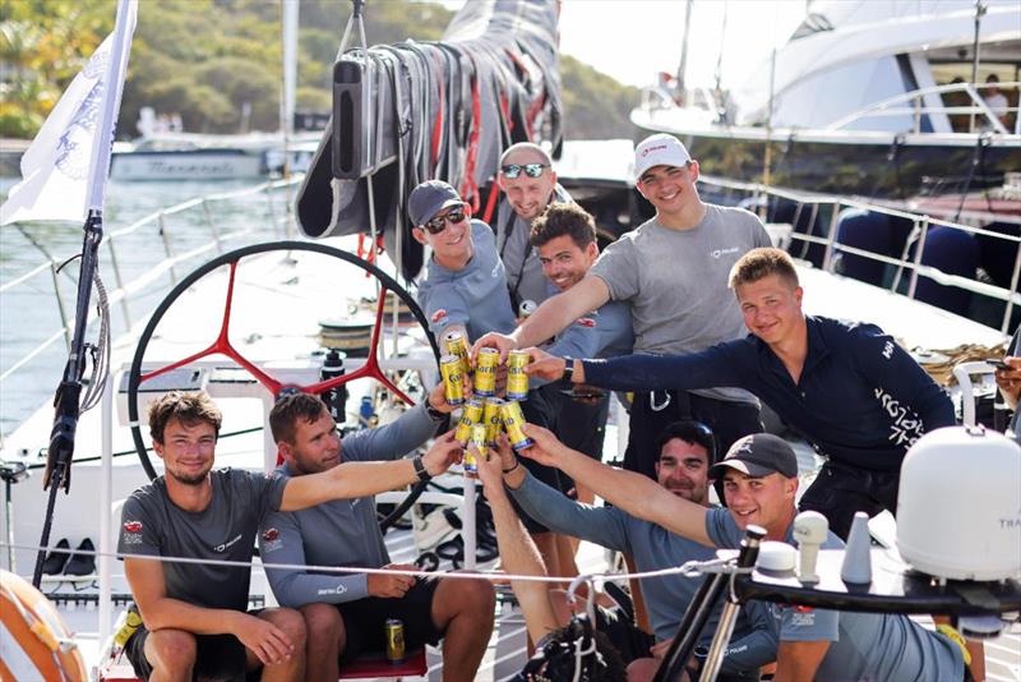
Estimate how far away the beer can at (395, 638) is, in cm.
326.8
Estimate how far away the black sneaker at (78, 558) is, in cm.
518.4
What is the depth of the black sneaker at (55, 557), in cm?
511.7
